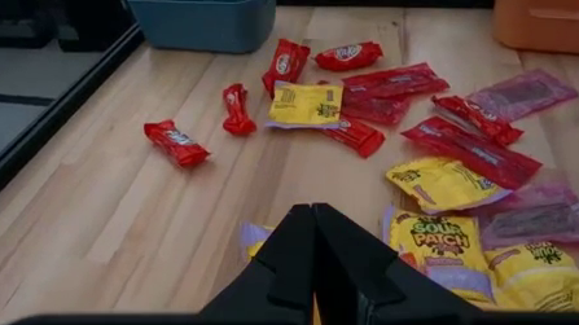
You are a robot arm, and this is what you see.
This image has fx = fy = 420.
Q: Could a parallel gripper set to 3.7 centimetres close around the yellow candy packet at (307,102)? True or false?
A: False.
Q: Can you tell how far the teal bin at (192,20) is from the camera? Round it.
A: 55 centimetres.
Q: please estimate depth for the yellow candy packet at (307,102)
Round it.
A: 46 centimetres.
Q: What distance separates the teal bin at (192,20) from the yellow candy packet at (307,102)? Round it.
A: 21 centimetres.
